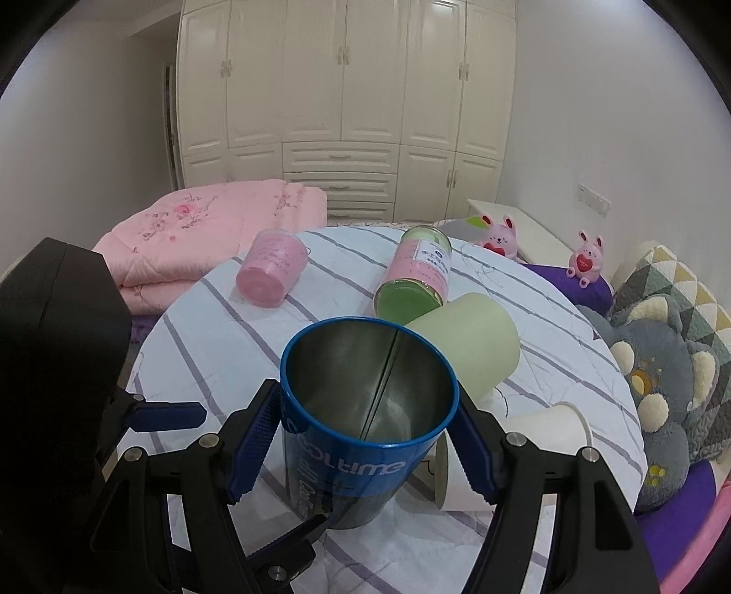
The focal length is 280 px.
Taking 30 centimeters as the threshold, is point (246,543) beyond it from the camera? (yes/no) No
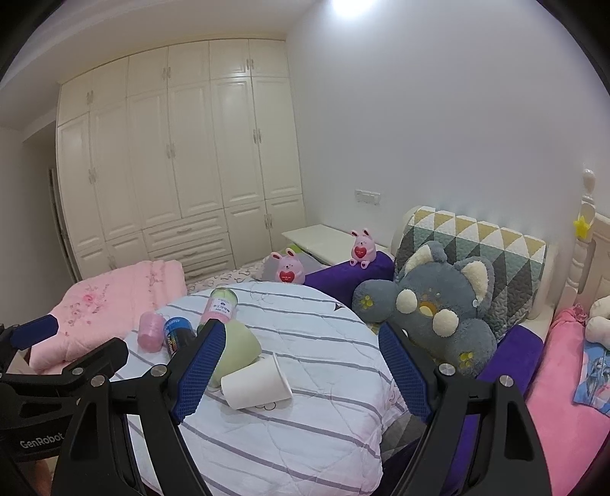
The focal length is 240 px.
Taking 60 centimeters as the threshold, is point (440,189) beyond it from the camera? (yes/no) Yes
